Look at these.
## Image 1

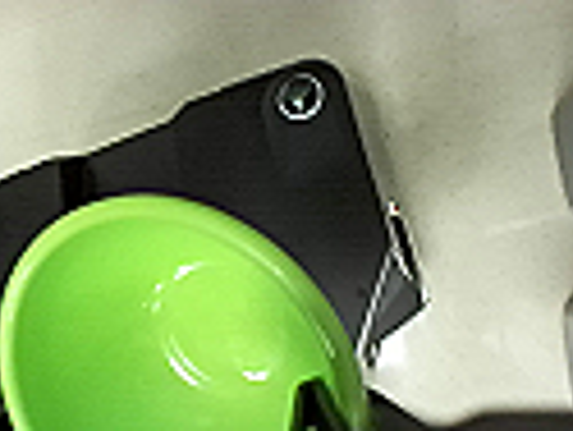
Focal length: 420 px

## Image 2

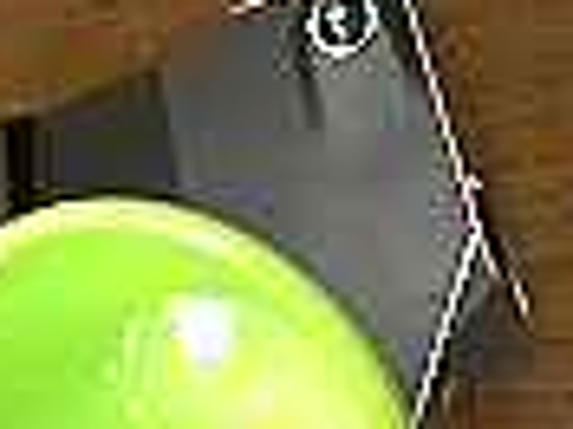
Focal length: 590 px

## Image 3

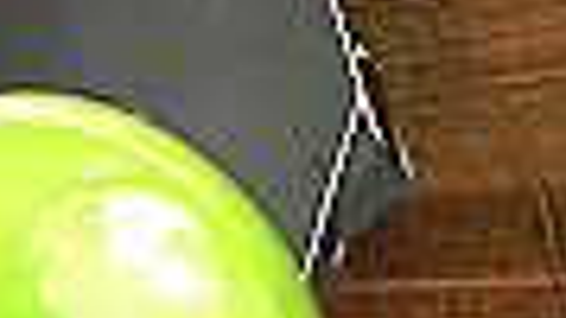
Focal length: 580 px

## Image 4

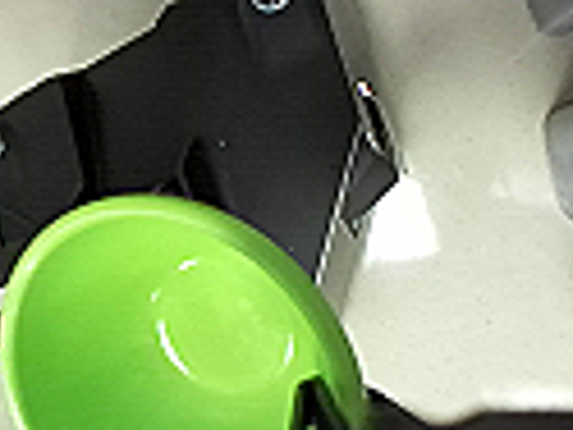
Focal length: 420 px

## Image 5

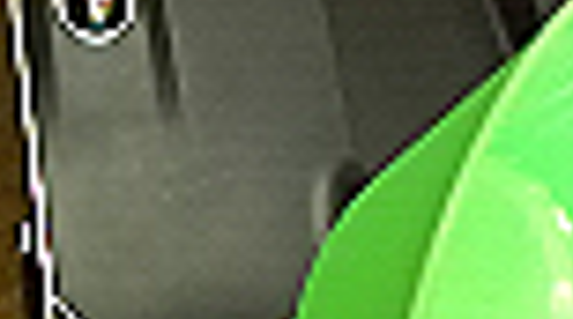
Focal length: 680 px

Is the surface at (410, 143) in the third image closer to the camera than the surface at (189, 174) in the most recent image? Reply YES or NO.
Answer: NO
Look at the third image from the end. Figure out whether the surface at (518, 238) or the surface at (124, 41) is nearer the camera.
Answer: the surface at (124, 41)
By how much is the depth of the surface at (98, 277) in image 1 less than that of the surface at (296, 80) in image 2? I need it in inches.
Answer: 13.2 inches
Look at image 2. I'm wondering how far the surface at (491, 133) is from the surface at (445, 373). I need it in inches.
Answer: 13.7 inches
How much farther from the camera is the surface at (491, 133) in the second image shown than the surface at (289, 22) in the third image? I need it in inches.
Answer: 8.5 inches
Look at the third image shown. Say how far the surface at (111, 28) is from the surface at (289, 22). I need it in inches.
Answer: 6.3 inches
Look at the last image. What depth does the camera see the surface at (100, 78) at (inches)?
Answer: 18.2 inches
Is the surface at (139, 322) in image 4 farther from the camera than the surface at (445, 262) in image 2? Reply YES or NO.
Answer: NO
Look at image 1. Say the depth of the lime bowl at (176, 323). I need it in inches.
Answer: 6.5 inches
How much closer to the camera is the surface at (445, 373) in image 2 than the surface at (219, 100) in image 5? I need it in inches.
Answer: 2.8 inches
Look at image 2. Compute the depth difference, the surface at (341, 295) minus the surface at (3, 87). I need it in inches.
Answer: -19.9 inches
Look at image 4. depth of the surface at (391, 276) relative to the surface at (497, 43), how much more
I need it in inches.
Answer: 4.4 inches
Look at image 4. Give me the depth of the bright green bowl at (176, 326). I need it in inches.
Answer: 6.9 inches
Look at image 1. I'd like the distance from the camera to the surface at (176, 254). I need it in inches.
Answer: 6.1 inches
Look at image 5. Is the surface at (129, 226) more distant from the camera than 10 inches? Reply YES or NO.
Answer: YES
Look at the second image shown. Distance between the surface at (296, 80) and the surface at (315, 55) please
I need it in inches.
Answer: 1.0 inches
